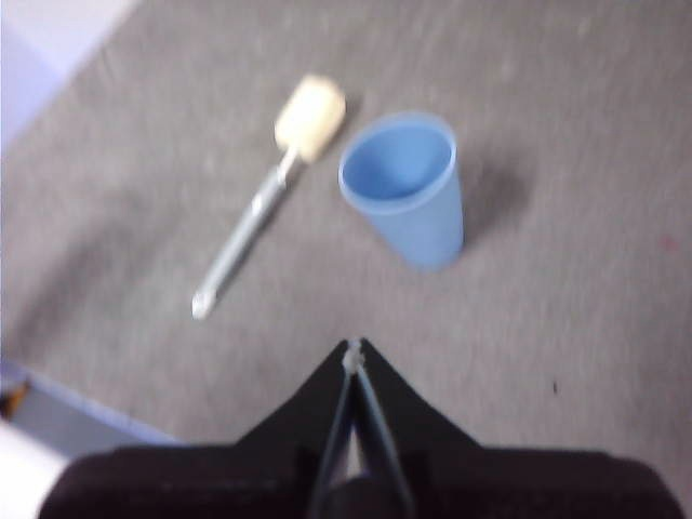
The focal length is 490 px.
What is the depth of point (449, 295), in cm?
38.1
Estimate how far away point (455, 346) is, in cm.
35.8
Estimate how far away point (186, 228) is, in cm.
53.4
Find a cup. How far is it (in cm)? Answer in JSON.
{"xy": [397, 170], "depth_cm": 38.0}
